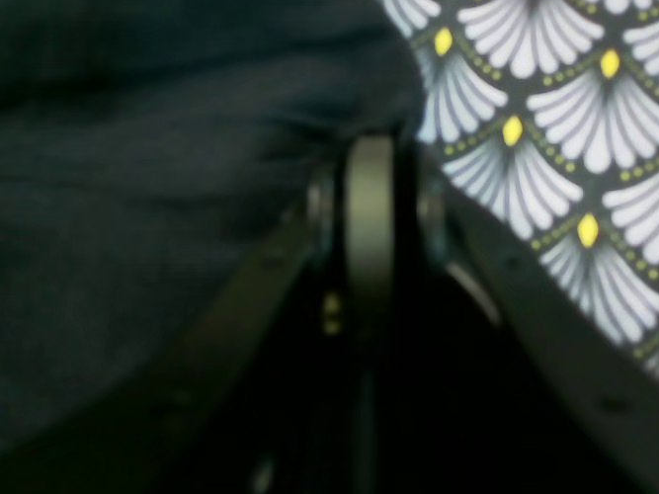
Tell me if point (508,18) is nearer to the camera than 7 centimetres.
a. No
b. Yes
a
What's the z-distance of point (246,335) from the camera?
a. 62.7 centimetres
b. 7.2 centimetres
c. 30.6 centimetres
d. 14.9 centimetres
b
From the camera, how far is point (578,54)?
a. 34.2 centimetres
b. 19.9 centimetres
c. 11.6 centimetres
c
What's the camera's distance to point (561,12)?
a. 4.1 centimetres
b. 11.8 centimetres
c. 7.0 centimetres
b
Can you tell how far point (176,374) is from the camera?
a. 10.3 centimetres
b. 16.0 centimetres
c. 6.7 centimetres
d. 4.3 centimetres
c
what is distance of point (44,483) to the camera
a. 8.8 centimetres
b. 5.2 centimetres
b
